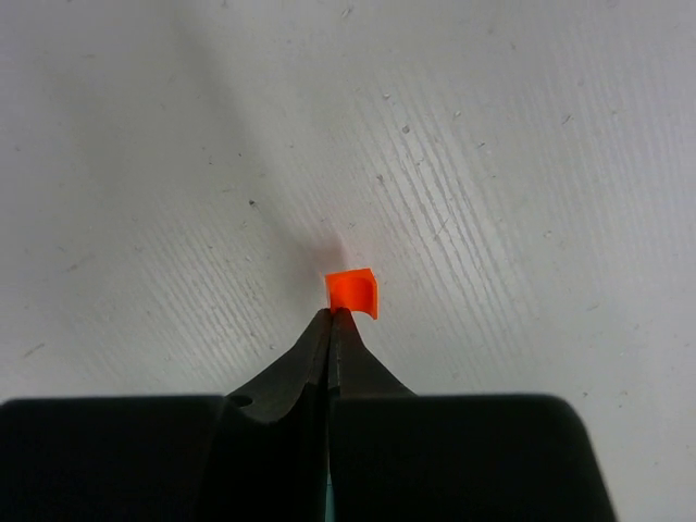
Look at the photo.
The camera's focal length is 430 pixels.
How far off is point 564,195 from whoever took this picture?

16.8 centimeters

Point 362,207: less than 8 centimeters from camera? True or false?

False

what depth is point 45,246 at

15.7 centimeters

